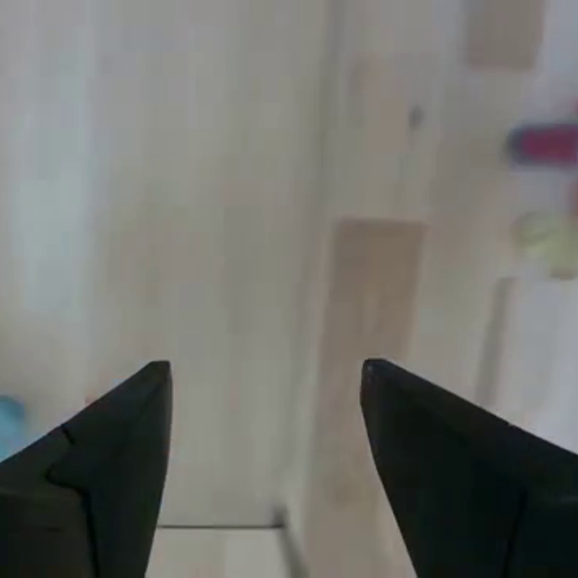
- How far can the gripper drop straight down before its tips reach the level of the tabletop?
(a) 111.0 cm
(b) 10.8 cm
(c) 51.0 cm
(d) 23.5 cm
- b
